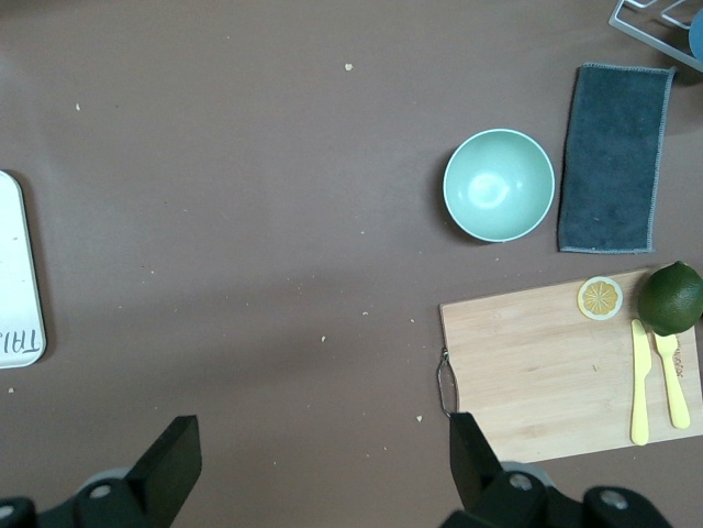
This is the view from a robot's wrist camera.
depth margin pixel [473, 328] over pixel [546, 510] = 46.4 cm.
pixel [100, 52] distance from viewpoint = 54.4 cm.
true distance pixel [473, 328] to pixel [144, 336] = 44.5 cm.
camera depth of pixel [435, 361] = 57.9 cm.
pixel [102, 164] distance to camera = 55.7 cm.
viewer distance to pixel [144, 336] = 57.7 cm.
